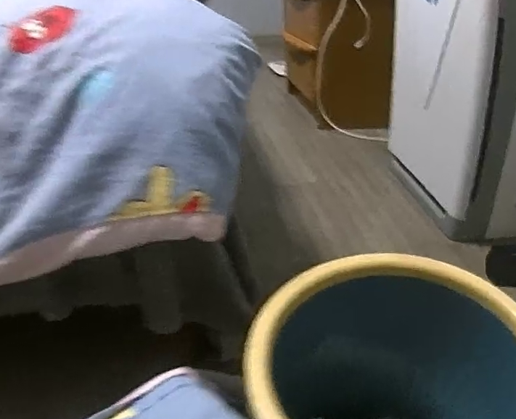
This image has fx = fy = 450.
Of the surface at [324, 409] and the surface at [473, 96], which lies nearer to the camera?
The surface at [324, 409]

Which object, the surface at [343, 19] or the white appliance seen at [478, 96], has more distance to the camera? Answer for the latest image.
The surface at [343, 19]

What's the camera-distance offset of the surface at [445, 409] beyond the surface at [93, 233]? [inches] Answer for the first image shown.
About 3.4 inches

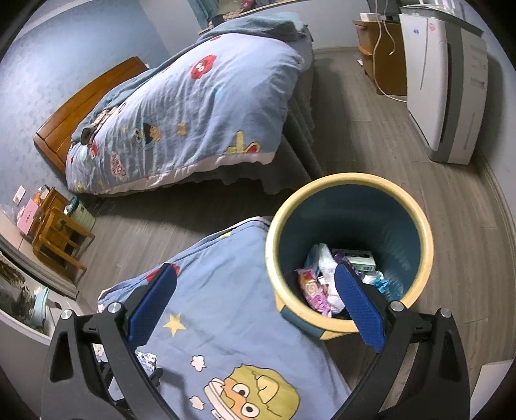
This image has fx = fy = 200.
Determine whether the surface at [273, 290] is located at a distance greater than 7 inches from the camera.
Yep

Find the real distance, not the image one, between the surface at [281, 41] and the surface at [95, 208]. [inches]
About 73.5 inches

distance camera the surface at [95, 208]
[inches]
About 54.2 inches

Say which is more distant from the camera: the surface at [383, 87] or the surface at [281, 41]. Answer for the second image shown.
The surface at [383, 87]

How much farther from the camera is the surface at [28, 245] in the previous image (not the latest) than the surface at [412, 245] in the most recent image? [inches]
5.0 inches

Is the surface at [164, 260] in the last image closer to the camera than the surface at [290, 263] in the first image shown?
Yep

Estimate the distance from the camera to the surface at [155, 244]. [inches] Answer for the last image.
About 31.3 inches

